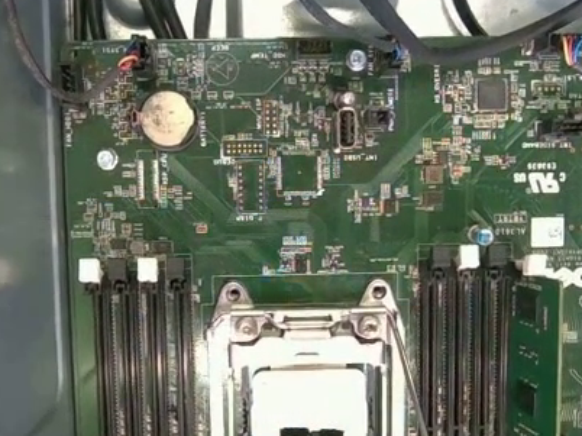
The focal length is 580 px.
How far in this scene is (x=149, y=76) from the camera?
0.21 m

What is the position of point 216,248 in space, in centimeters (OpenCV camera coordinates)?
(-2.8, 1.2, 21.8)

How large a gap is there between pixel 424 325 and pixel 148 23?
0.520 feet

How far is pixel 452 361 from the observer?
0.723 feet

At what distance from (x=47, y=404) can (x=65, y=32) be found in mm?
138

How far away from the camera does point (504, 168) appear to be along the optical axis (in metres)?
0.22

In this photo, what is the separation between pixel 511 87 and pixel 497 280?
0.07m

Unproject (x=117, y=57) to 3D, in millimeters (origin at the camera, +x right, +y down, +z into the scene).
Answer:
(-65, -60, 214)

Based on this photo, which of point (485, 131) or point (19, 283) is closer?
point (19, 283)

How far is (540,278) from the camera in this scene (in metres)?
0.20

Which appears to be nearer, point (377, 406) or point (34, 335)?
point (34, 335)

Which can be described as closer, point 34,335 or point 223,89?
point 34,335

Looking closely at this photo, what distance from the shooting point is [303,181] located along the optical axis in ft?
0.72

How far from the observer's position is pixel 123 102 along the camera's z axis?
0.21 meters

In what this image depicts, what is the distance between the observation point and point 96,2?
22.6cm

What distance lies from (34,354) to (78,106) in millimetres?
91

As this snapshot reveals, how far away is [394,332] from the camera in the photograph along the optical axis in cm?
21.5

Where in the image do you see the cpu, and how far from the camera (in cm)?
[311, 412], 21.4 cm
